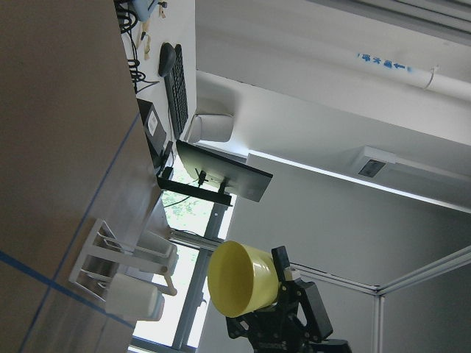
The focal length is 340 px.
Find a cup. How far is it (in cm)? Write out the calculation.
Location: (243, 279)
Edge pixels: (230, 241), (251, 311)
Size in the image = sqrt((251 - 230)**2 + (311 - 241)**2) = 73 px
Actual size ~ 9.0 cm
Distance from the camera = focal length * actual size / size in the image = 340 * 9.0 / 73 = 41.9 cm
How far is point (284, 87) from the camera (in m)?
2.361
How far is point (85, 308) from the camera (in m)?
0.769
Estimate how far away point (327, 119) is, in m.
2.445
